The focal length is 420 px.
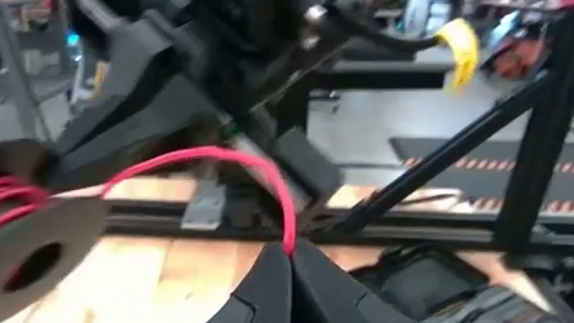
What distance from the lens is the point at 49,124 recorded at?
2939 mm

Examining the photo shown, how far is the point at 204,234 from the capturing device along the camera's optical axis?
0.57 meters

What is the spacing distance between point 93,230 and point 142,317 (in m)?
0.32

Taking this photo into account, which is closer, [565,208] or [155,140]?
[155,140]

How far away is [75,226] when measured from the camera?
0.482 ft

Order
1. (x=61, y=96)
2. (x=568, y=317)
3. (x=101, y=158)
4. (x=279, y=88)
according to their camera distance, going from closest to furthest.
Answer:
(x=101, y=158) < (x=279, y=88) < (x=568, y=317) < (x=61, y=96)

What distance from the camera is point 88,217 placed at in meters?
0.15

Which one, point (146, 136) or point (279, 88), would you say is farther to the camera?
point (279, 88)

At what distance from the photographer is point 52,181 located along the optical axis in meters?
0.16

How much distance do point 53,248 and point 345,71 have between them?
0.84 m

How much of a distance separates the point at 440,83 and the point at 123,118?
89.6 centimetres

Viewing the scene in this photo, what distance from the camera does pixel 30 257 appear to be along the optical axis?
0.14 meters

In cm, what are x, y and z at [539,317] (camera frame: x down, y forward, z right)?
(16.3, 44.7, 26.2)

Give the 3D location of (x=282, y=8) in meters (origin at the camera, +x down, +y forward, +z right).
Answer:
(-0.060, 0.170, -0.002)

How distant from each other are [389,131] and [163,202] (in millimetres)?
2825

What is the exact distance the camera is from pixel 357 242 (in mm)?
578

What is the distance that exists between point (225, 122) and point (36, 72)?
3.46 m

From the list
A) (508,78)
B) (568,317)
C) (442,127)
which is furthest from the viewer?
(508,78)

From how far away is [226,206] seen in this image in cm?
58.1

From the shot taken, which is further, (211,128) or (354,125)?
(354,125)

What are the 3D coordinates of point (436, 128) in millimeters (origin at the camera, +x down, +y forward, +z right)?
(-248, 3365, 1142)

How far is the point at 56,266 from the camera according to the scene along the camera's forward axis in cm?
15.0

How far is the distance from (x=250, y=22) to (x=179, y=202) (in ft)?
1.64
